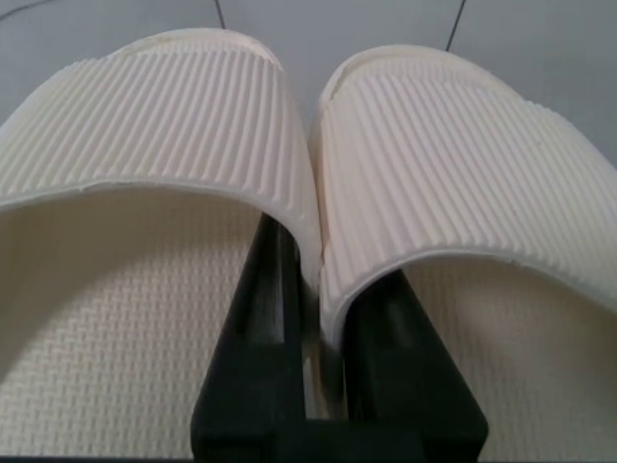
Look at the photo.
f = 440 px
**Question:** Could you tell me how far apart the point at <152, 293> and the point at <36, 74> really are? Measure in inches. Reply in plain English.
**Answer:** distance from the point at <152, 293> to the point at <36, 74> is roughly 36.3 in

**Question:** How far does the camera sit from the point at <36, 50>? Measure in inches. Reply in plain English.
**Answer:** In this image, the depth of the point at <36, 50> is roughly 33.3 in.

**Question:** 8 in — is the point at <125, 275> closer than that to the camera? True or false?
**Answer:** true

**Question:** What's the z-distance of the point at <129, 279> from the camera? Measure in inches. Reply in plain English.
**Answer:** By my estimate, the point at <129, 279> is 4.7 in from the camera.

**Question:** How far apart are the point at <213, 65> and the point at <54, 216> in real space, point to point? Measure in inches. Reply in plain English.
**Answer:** The 3D distance between the point at <213, 65> and the point at <54, 216> comes to 2.5 in.

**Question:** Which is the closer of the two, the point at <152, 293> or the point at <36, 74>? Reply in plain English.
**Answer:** Looking at the point at <152, 293> and the point at <36, 74>, the camera sits closer to the point at <152, 293>.

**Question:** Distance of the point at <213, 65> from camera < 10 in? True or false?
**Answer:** true

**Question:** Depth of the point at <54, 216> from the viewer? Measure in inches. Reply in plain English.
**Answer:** The distance from the camera to the point at <54, 216> is 4.7 in.

